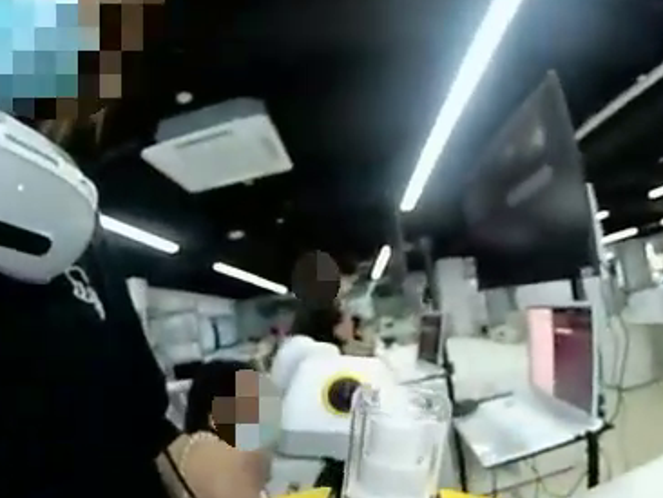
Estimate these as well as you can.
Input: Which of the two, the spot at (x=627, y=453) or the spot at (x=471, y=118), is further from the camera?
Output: The spot at (x=471, y=118)
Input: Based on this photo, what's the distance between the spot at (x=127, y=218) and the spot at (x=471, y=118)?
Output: 3.89 metres
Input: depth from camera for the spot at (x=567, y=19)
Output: 1.76 metres
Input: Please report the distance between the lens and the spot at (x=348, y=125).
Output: 3.13 metres
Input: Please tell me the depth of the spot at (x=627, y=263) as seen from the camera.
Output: 4.27 metres
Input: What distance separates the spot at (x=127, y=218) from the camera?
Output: 4.19 metres
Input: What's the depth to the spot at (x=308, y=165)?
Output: 3.75 metres
